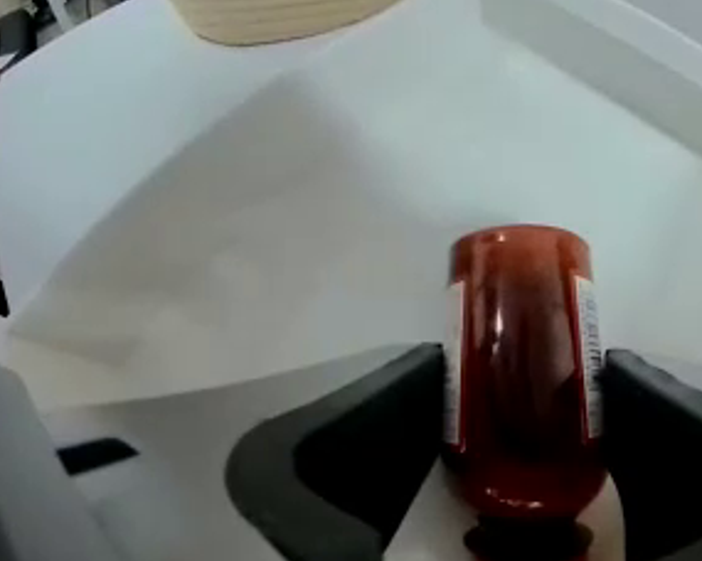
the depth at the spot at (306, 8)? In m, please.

0.210 m

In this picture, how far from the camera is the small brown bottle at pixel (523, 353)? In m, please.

0.088 m

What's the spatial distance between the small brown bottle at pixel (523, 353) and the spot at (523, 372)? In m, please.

0.005 m

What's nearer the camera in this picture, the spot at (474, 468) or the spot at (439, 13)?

the spot at (474, 468)

